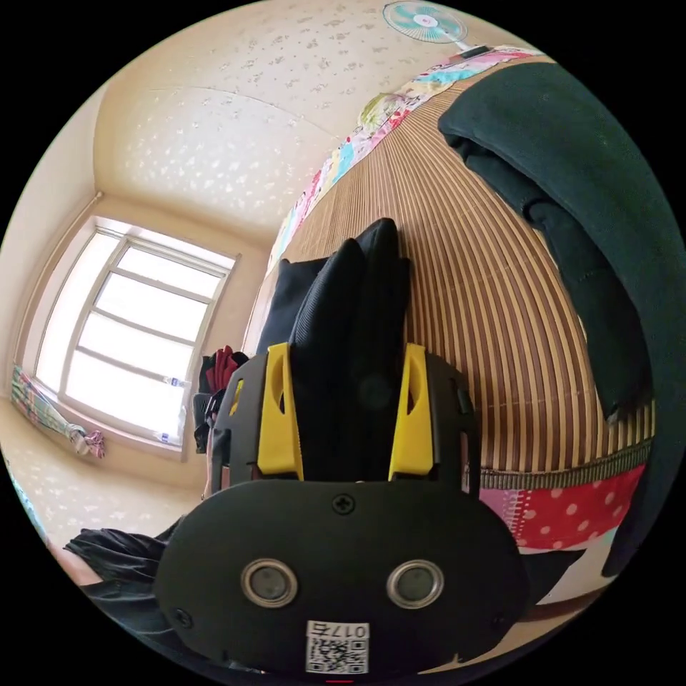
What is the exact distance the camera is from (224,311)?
200.0 centimetres

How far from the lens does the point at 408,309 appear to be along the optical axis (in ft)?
0.844

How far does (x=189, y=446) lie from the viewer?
5.174 feet

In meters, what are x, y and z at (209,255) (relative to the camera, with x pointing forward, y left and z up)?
(2.034, 1.712, 1.203)

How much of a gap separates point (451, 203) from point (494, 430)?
313 mm

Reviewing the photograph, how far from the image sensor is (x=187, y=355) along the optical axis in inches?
72.93

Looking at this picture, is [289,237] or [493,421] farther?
[289,237]

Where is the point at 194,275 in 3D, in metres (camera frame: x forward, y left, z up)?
(2.037, 1.921, 0.960)

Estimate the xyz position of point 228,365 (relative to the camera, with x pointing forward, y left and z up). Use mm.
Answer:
(933, 597, -76)

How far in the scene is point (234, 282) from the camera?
2.109m

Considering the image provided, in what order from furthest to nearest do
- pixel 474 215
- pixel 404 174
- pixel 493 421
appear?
pixel 404 174 > pixel 474 215 > pixel 493 421

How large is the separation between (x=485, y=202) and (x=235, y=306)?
2385 mm

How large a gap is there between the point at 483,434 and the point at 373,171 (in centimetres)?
76.3

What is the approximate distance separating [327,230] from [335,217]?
0.054m

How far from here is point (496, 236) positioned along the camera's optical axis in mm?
171

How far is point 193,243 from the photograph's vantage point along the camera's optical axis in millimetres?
1852

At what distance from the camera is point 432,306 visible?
22.7 cm

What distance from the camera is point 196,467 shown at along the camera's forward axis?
1568mm

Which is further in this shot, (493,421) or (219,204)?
(219,204)

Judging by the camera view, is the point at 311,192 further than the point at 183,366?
No

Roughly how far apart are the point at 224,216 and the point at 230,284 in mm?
906

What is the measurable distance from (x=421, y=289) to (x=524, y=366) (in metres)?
0.158

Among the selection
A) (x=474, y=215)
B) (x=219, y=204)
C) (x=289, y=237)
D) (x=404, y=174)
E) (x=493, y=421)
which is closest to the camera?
(x=493, y=421)
